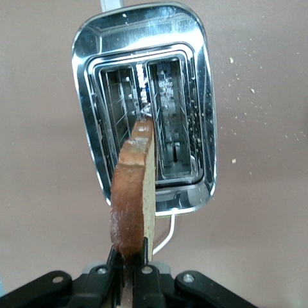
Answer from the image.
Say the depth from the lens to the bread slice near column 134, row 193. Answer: About 13.5 centimeters.
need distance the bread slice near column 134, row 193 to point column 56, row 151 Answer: Best guess: 40.3 centimeters.
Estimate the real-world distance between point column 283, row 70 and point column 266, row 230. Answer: Straight line: 32.4 centimeters.
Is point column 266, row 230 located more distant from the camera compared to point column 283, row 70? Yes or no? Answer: Yes.
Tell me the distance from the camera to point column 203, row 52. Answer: I'd say 26.1 centimeters.
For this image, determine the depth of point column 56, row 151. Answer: The camera is 49.2 centimeters from point column 56, row 151.
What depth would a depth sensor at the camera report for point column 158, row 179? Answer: Around 31.0 centimeters.
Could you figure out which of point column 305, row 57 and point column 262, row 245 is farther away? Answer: I'd go with point column 262, row 245.
